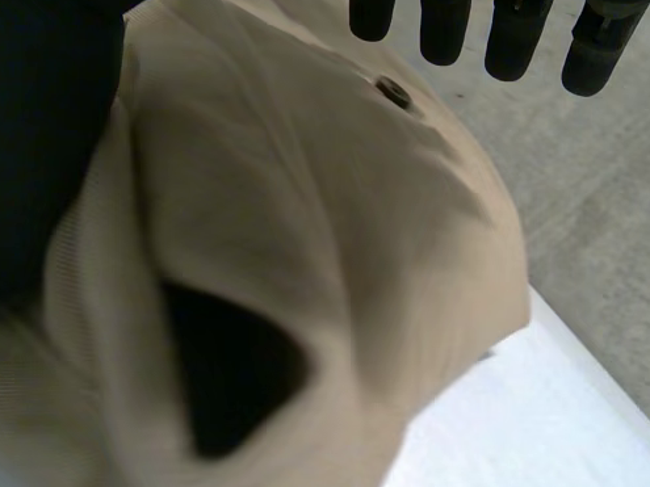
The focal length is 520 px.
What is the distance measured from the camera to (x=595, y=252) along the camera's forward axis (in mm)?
592

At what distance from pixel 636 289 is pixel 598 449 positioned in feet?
1.072

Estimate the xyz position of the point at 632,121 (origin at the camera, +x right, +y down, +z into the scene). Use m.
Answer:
(0.356, -0.142, 0.584)

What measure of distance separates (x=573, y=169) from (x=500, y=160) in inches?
3.52

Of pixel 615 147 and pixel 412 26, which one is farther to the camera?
pixel 412 26

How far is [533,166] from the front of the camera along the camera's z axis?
0.642m

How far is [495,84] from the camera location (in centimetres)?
67.7

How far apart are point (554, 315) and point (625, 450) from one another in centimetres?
25.1

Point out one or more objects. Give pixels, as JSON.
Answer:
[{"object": "button", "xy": [393, 91]}]

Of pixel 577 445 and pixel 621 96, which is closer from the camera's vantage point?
pixel 577 445

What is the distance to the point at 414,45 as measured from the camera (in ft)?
2.468

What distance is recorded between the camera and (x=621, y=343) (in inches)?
22.33

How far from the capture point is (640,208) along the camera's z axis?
571 millimetres

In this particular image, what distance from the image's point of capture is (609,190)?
1.935 ft

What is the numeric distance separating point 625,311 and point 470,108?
32.3 centimetres

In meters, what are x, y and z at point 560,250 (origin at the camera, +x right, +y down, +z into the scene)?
(0.285, 0.008, 0.614)

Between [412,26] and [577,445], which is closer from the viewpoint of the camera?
[577,445]

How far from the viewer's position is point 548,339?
1.456 feet
